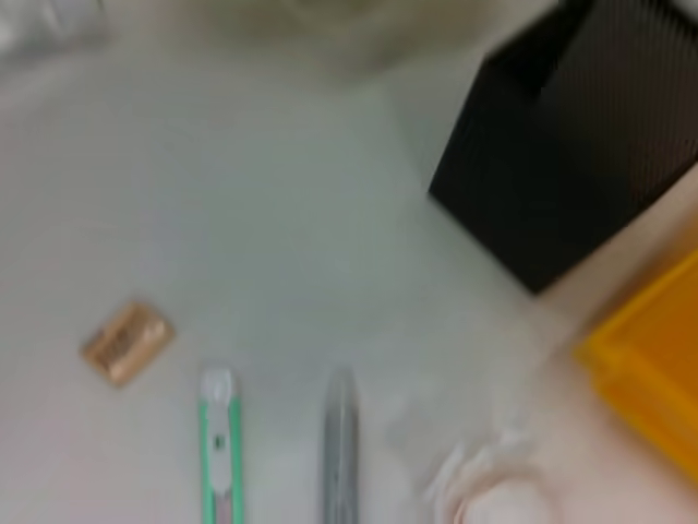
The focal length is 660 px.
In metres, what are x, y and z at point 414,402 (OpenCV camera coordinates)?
(0.025, 0.060, 0.284)

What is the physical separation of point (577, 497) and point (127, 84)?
282 mm

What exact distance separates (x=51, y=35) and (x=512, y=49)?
237mm

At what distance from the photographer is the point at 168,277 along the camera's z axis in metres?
0.296

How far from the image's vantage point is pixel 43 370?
10.94 inches

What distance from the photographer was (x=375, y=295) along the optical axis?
0.301 m

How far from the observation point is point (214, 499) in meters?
0.266

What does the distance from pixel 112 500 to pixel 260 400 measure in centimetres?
6.8

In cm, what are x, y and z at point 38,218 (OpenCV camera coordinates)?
(-14.4, -2.0, 30.2)

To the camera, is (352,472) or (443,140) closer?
(352,472)

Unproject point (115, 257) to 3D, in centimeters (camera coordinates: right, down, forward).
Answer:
(-10.8, -0.3, 29.8)

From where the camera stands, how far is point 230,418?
0.911 feet

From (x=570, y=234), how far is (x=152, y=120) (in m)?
0.203

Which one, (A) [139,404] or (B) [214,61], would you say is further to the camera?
(B) [214,61]

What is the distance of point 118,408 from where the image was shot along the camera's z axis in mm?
274

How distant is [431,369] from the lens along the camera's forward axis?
0.290 meters

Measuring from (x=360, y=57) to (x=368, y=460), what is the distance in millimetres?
202

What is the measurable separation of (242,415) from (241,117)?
0.479ft

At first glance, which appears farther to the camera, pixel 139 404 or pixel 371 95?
pixel 371 95

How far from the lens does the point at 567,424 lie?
28.6 cm

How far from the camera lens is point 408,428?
0.916ft
